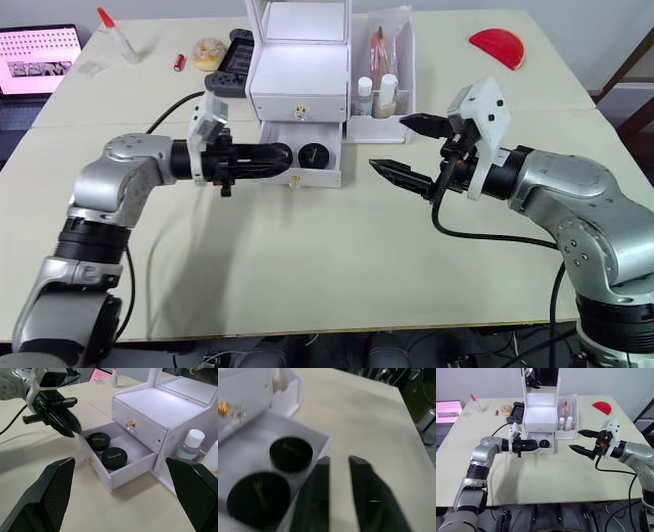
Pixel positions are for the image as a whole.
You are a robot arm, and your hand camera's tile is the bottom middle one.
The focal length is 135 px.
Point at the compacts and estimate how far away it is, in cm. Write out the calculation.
Location: (291, 453)
Endpoints: (270, 455), (312, 455)
Size in pixels = 312 − 270 = 42 px
Real size ≈ 4.8 cm
Distance = focal length × real size ÷ size in pixels = 135 × 4.8 ÷ 42 = 15.4 cm
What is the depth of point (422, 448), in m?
0.310
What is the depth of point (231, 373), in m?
0.117
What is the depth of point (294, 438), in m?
0.168
